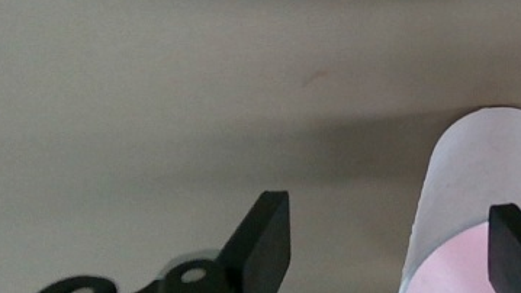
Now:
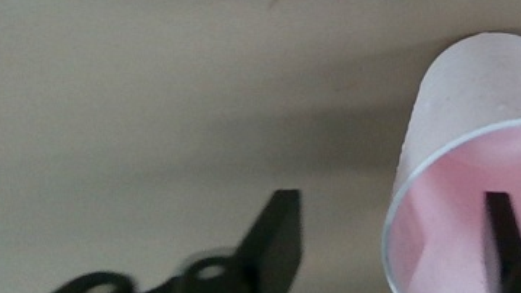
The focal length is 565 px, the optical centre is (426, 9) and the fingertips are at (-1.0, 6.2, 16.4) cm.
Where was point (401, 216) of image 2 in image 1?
[413, 292]
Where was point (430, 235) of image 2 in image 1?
out of view
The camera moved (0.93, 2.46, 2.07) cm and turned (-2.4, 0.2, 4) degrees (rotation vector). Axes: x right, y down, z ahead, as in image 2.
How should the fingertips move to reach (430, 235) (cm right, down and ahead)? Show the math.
Match in image 1: out of view, so can't triangulate
Depth ≈ 16.3 cm
Right of the camera = (x - centre x) * depth / focal length = (430 - 426) * 16.3 / 565 = 0.1 cm
Down from the camera = (y - centre y) * depth / focal length = (235 - 9) * 16.3 / 565 = 6.5 cm
From the fingertips = (right, down, depth) - fingertips = (0.1, 6.5, 16.3) - (-1.0, 6.2, 16.4) = (1.1, 0.3, -0.1) cm
Would the fingertips close on that exact spot? yes
